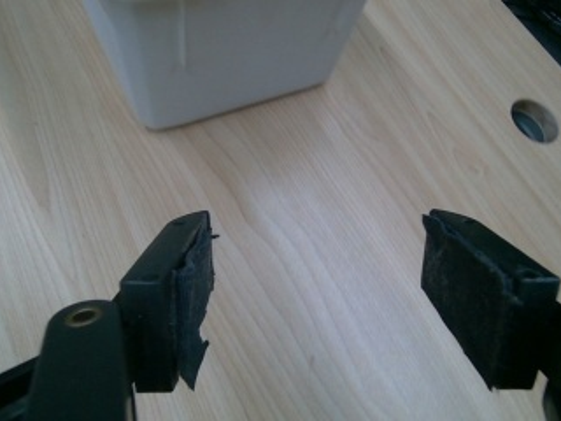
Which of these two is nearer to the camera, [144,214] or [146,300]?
[146,300]

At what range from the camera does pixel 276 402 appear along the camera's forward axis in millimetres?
216

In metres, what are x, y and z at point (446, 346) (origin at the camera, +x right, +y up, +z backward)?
(0.109, -0.089, -0.247)

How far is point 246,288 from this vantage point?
0.237 m

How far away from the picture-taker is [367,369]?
0.232 metres

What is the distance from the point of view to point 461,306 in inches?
3.19

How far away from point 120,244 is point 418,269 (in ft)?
0.648

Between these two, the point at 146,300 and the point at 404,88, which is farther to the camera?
the point at 404,88

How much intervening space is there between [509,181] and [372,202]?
0.423 ft

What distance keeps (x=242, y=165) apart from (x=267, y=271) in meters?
0.077

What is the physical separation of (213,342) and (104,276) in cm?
7.5

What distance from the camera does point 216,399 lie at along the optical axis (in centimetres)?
21.0

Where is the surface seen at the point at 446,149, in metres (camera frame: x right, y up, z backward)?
(0.137, 0.050, -0.313)

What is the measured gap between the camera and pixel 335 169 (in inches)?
11.19

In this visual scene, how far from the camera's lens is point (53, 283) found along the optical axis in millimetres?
217

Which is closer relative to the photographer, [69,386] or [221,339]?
[69,386]

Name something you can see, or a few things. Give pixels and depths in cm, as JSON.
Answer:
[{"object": "box wall", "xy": [221, 53], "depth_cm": 21.8}]

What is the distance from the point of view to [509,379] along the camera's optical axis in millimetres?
70
